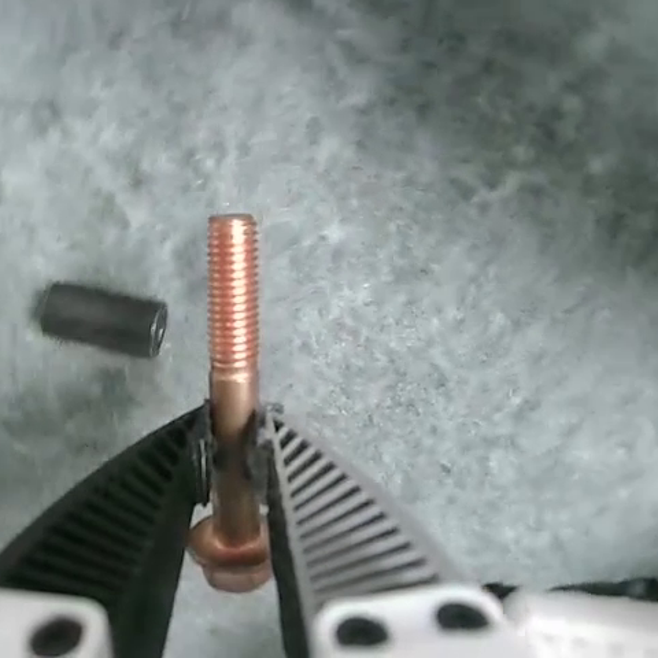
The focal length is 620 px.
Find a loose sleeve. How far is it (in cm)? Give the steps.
Location: (100, 320)
Opposite edges: (92, 346), (106, 288)
Size in the image = sqrt((106 - 92)^2 + (346 - 288)^2) = 60 px
Actual size ≈ 1.8 cm
Distance from the camera = focal length * actual size / size in the image = 620 * 1.8 / 60 = 18.6 cm
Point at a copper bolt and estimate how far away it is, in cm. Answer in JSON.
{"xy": [233, 294], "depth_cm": 11.7}
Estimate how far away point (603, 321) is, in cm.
17.5
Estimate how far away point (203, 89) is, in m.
0.170
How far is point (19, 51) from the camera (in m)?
0.173
